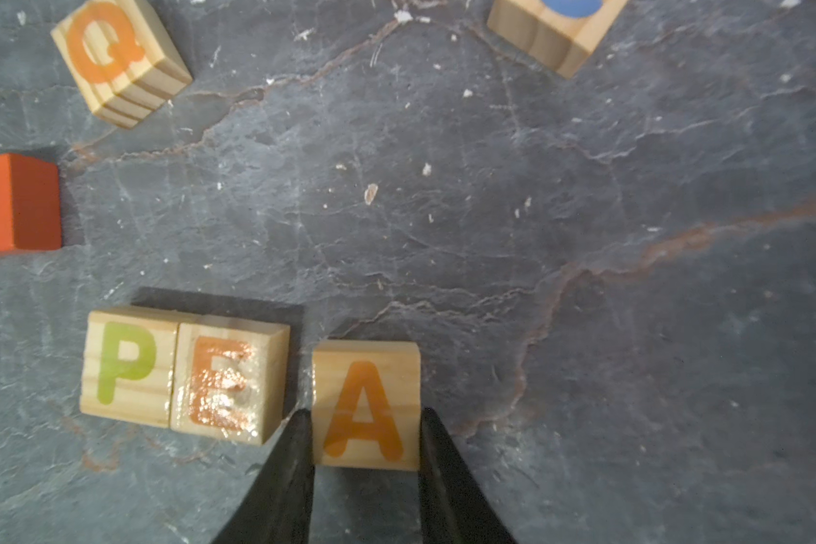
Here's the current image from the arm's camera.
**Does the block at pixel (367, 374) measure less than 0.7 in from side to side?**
No

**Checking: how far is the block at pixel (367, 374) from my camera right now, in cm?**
It's roughly 8.6 cm from the lens.

